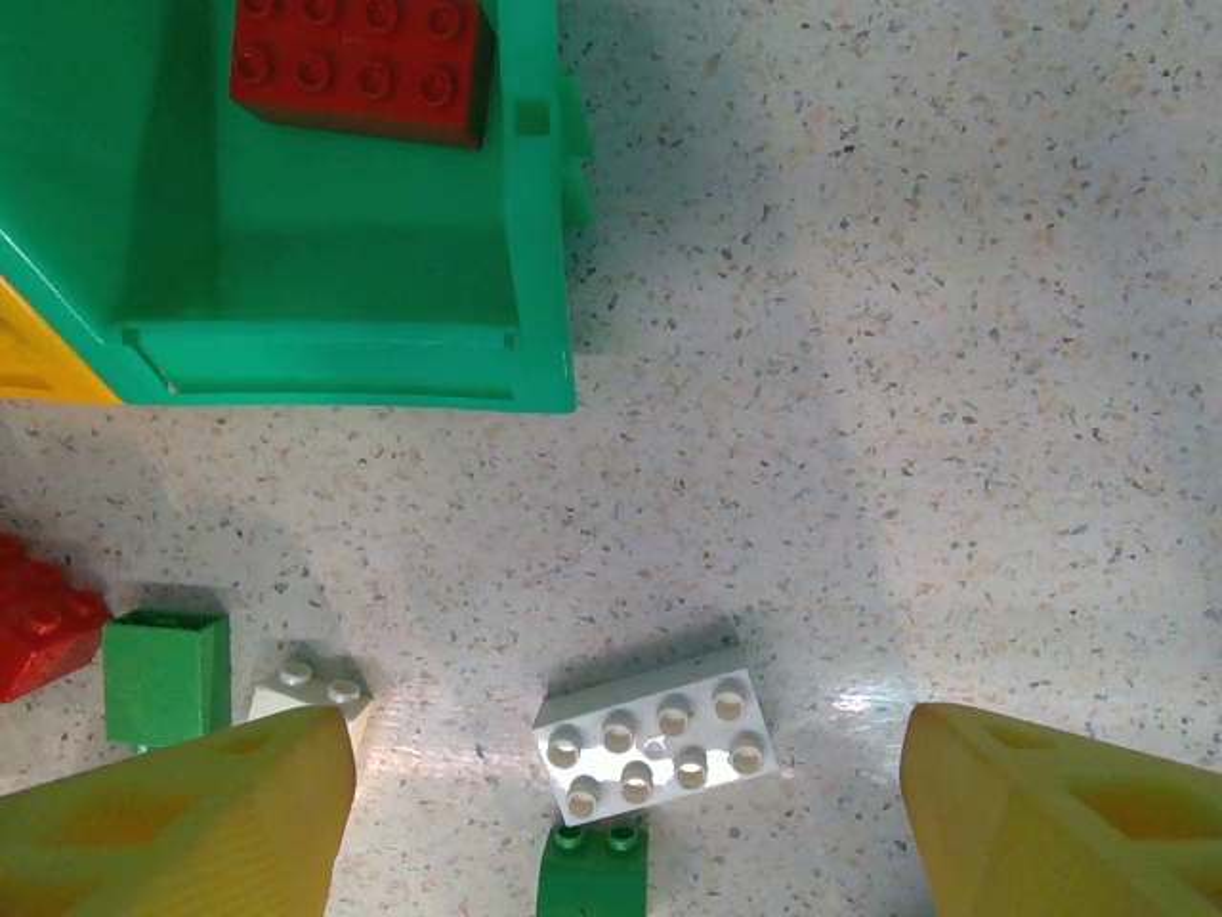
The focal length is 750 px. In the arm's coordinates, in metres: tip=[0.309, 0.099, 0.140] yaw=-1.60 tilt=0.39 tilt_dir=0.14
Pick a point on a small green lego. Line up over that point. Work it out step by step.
Small green lego: at (592, 870)
Spot straight below the gripper: (654, 550)
Offset right in the picture ~ -0.018 m
Offset up in the picture ~ -0.093 m
Picture right, in the arm's axes = (cos(yaw), sin(yaw)) = (cos(-1.60), sin(-1.60)) = (-0.029, -1.000)
Picture up, in the arm's axes = (-sin(yaw), cos(yaw)) = (1.000, -0.029)
Move = offset right * picture right + offset up * picture up = -0.018 * (-0.029, -1.000) + (-0.093) * (1.000, -0.029) = (-0.092, 0.021) m
Target = tip + move = (0.309, 0.099) + (-0.092, 0.021) = (0.217, 0.120) m
Length of the move = sqrt((-0.092)**2 + 0.021**2) = 0.094 m
Lined up to begin with (within 0.02 m)? 0.094 >= 0.02, so no
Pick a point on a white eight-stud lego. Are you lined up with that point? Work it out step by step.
White eight-stud lego: at (655, 742)
Spot straight below the gripper: (654, 550)
Offset right in the picture ~ 0.001 m
Offset up in the picture ~ -0.050 m
Picture right, in the arm's axes = (cos(yaw), sin(yaw)) = (cos(-1.60), sin(-1.60)) = (-0.029, -1.000)
Picture up, in the arm's axes = (-sin(yaw), cos(yaw)) = (1.000, -0.029)
Move = offset right * picture right + offset up * picture up = 0.001 * (-0.029, -1.000) + (-0.050) * (1.000, -0.029) = (-0.050, 0.000) m
Target = tip + move = (0.309, 0.099) + (-0.050, 0.000) = (0.259, 0.099) m
Length of the move = sqrt((-0.050)**2 + 0.000**2) = 0.050 m
Lined up (within 0.02 m)? 0.050 >= 0.02, so no
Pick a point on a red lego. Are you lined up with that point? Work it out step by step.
Red lego: at (358, 67)
Spot straight below the gripper: (654, 550)
Offset right in the picture ~ -0.073 m
Offset up in the picture ~ 0.131 m
Picture right, in the arm's axes = (cos(yaw), sin(yaw)) = (cos(-1.60), sin(-1.60)) = (-0.029, -1.000)
Picture up, in the arm's axes = (-sin(yaw), cos(yaw)) = (1.000, -0.029)
Move = offset right * picture right + offset up * picture up = -0.073 * (-0.029, -1.000) + 0.131 * (1.000, -0.029) = (0.133, 0.069) m
Target = tip + move = (0.309, 0.099) + (0.133, 0.069) = (0.442, 0.168) m
Length of the move = sqrt(0.133**2 + 0.069**2) = 0.150 m
Lined up (within 0.02 m)? 0.150 >= 0.02, so no
